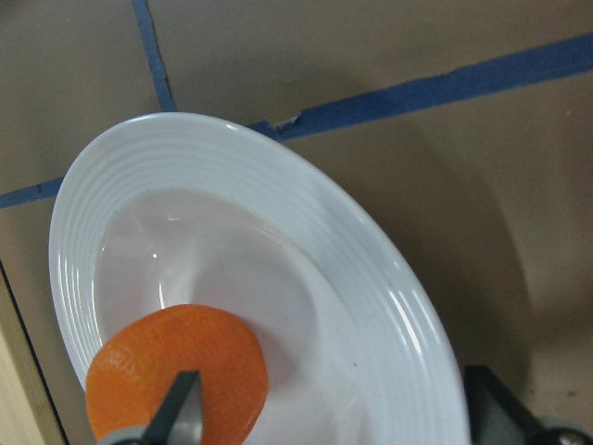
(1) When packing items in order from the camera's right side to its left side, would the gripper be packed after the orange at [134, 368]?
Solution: no
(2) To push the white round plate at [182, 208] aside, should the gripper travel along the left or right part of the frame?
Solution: left
